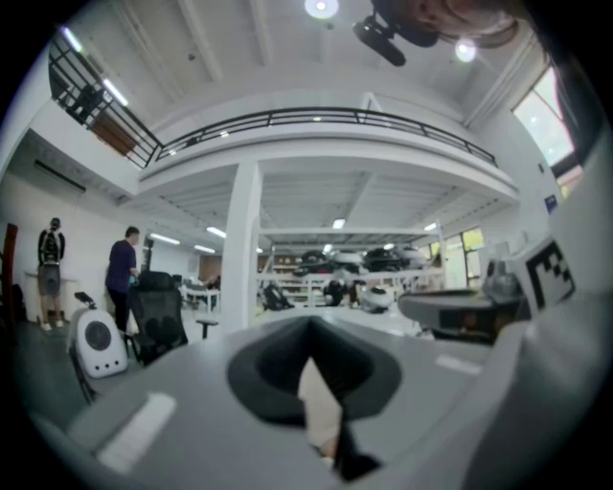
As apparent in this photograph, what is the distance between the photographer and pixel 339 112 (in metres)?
1.715

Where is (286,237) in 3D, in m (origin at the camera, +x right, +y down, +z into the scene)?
(-0.267, -0.101, 1.865)

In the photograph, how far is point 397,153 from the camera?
134.0 centimetres

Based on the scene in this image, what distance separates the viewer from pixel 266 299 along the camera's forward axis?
1.543m

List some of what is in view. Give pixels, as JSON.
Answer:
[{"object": "pan", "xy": [451, 306]}]

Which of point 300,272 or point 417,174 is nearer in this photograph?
point 300,272

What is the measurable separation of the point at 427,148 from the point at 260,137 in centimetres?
204.7

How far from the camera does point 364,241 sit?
1.919 m

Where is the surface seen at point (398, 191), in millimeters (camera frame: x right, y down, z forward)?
(1678, -988, 2305)

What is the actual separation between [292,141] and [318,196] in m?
1.264

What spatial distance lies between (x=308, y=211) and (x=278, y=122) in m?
1.829

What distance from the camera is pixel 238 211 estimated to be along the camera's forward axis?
1257 millimetres

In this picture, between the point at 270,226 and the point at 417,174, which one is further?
the point at 270,226

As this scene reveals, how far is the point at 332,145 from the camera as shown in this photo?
4.448ft

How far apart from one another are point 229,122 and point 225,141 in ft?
3.001

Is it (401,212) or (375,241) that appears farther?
(401,212)

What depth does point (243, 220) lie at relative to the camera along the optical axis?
1.237m

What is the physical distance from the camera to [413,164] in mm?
1326
